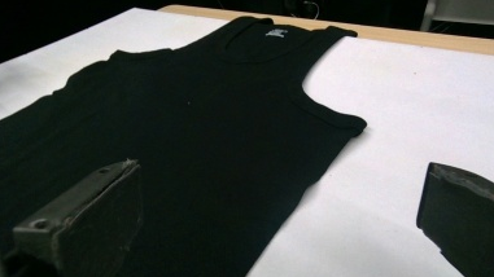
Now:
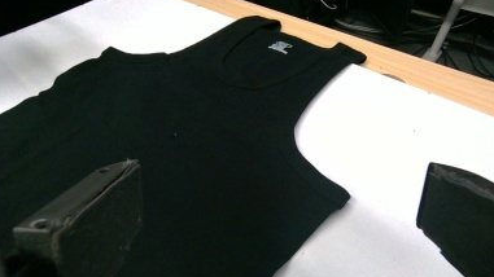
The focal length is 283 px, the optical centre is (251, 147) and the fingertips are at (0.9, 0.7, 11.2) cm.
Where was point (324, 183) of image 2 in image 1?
[338, 117]
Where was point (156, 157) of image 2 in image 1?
[173, 121]
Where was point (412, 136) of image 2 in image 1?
[414, 76]
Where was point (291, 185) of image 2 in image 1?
[307, 124]
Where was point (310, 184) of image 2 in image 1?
[325, 120]
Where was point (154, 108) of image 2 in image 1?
[165, 87]
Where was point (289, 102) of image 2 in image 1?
[293, 68]
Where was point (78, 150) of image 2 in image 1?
[94, 127]
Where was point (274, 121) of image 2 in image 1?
[281, 81]
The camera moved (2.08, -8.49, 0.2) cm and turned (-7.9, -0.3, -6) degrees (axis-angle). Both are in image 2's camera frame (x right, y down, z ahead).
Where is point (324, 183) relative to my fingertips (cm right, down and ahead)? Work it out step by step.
Match in image 1: (338, 117)
Lens distortion: small
With the camera's turn undone = (338, 117) rotated by (7.9, 0.3, 6) degrees = (346, 86)
Shift in y = 86 - 183 = -97 px
Pixels from centre = 86 - 147 = -61 px
Depth = (focal length · move down - pixels from centre · move ahead) / shift = (283 · (-8.49) - (-61) · 0.2) / (-97) = (-2402.67 - (-12.2)) / (-97) = -2390.47 / (-97) = 24.6 cm
Right of the camera = (x - centre x) · depth / focal length = (324 - 251) · 24.6 / 283 = 6.3 cm
Down from the camera = (y - centre y) · depth / focal length = (183 - 147) · 24.6 / 283 = 3.1 cm
From the fingertips = (right, down, depth) - fingertips = (6.3, 3.1, 24.6) - (0.9, 0.7, 11.2) = (5.4, 2.4, 13.4) cm
Is that point where the fingertips would close? no
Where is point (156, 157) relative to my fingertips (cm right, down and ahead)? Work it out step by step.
Match in image 1: (173, 121)
Lens distortion: small
With the camera's turn undone = (173, 121) rotated by (7.9, 0.3, 6) degrees = (178, 73)
Shift in y = 73 - 157 = -84 px
Pixels from centre = 73 - 147 = -74 px
Depth = (focal length · move down - pixels from centre · move ahead) / shift = (283 · (-8.49) - (-74) · 0.2) / (-84) = (-2402.67 - (-14.8)) / (-84) = -2387.87 / (-84) = 28.4 cm
Right of the camera = (x - centre x) · depth / focal length = (156 - 251) · 28.4 / 283 = -9.5 cm
Down from the camera = (y - centre y) · depth / focal length = (157 - 147) · 28.4 / 283 = 1.0 cm
From the fingertips = (right, down, depth) - fingertips = (-9.5, 1.0, 28.4) - (0.9, 0.7, 11.2) = (-10.4, 0.3, 17.2) cm
Is that point where the fingertips would close? no
